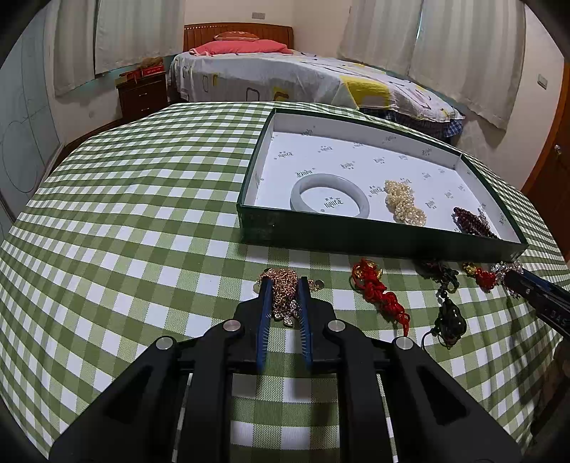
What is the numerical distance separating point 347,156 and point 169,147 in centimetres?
23.2

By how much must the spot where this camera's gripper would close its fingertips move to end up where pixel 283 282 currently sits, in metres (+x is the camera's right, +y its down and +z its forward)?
(-0.001, -0.003, 0.001)

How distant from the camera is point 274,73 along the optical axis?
0.60 m

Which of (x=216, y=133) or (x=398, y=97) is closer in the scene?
(x=216, y=133)

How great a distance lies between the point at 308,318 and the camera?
0.271ft

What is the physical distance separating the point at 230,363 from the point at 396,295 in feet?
0.40

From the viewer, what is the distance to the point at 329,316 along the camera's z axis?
84mm

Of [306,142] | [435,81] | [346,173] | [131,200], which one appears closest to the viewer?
[131,200]

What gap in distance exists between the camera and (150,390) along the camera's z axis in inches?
1.61

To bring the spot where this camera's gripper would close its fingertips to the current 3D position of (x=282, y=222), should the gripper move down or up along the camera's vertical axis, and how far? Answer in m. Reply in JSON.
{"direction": "up", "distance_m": 0.040}

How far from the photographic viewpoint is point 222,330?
72mm

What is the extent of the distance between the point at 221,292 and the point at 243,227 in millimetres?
45

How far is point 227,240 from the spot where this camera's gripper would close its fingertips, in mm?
55

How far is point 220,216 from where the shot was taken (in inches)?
6.71

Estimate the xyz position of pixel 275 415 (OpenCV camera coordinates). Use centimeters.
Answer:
(-0.5, 9.4, 8.2)

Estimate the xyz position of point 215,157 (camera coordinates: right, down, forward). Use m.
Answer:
(-0.079, -0.081, 0.231)

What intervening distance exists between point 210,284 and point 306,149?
197 millimetres

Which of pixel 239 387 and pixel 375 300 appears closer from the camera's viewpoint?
pixel 239 387

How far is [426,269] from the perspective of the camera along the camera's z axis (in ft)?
0.50

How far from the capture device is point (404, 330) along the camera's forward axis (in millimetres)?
115

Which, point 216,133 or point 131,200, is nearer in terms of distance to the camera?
point 131,200

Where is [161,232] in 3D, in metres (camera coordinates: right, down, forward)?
(-0.097, 0.002, 0.154)

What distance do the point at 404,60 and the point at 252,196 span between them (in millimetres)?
1960

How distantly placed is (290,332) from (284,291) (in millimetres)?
25

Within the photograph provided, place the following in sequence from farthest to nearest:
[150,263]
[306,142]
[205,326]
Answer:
[306,142], [150,263], [205,326]

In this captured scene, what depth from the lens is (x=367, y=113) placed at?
0.54m

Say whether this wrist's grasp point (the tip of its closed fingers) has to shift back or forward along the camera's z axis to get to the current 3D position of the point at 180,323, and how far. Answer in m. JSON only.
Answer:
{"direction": "back", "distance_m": 0.021}
